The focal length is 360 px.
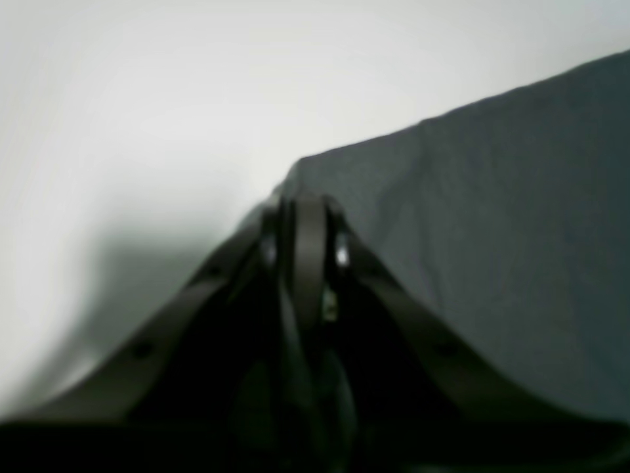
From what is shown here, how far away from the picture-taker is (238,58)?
178 mm

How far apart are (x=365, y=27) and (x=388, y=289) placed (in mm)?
173

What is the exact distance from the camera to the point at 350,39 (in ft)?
0.65

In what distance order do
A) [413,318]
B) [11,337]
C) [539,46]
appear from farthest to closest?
[539,46], [11,337], [413,318]

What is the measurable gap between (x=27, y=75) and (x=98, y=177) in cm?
5.4

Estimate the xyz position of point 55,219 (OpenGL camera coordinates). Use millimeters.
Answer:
(-116, 8, -153)

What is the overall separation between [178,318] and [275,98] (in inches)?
5.57

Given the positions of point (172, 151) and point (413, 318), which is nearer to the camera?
point (413, 318)

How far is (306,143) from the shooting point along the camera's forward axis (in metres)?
0.19

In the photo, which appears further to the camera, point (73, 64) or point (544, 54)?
point (544, 54)

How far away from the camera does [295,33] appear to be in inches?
7.39

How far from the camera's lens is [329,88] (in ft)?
0.63

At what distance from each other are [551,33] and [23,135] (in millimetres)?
307

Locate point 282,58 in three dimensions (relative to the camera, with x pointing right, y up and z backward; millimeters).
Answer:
(-17, 92, -185)

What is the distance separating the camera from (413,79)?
0.677 feet

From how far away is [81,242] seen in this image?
0.16 m

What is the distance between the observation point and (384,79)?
7.90 inches

